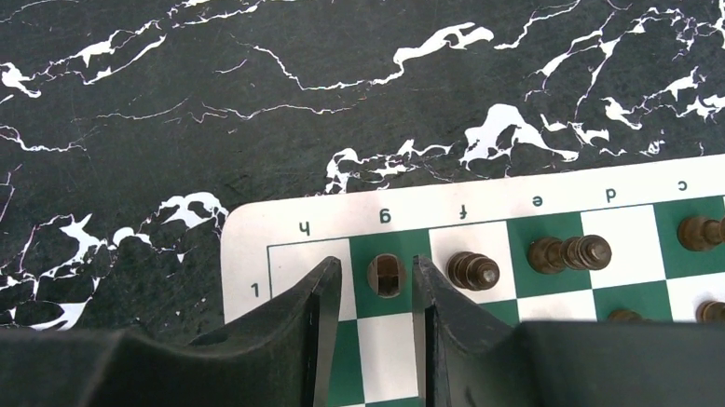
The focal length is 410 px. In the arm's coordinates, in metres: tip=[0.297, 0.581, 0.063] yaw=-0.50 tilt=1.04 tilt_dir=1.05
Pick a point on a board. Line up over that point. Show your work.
Board: at (626, 203)
Spot straight below the gripper: (374, 265)
Error right in the image ≈ 0.122 m
Error up in the image ≈ 0.030 m
Image right, in the arm's axes = (cos(yaw), sin(yaw)) = (cos(-0.50), sin(-0.50)) = (0.878, -0.479)
Image up, in the arm's axes = (-sin(yaw), cos(yaw)) = (0.479, 0.878)
Move = error right × image right + error up × image up = 0.122 × (0.878, -0.479) + 0.030 × (0.479, 0.878) = (0.121, -0.032) m
New position = tip + move = (0.297, 0.581) + (0.121, -0.032) = (0.418, 0.549) m
Length of the move = √(0.121² + (-0.032)²) = 0.125 m
Already lined up (within 0.02 m)? 0.125 ≥ 0.02, so no
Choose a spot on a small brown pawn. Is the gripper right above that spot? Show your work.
Small brown pawn: at (472, 269)
Spot straight below the gripper: (374, 265)
Error right in the image ≈ 0.037 m
Error up in the image ≈ -0.003 m
Image right, in the arm's axes = (cos(yaw), sin(yaw)) = (cos(-0.50), sin(-0.50)) = (0.878, -0.479)
Image up, in the arm's axes = (-sin(yaw), cos(yaw)) = (0.479, 0.878)
Move = error right × image right + error up × image up = 0.037 × (0.878, -0.479) + (-0.003) × (0.479, 0.878) = (0.031, -0.020) m
New position = tip + move = (0.297, 0.581) + (0.031, -0.020) = (0.328, 0.561) m
Length of the move = √(0.031² + (-0.020)²) = 0.037 m
Lined up (within 0.02 m)? 0.037 ≥ 0.02, so no
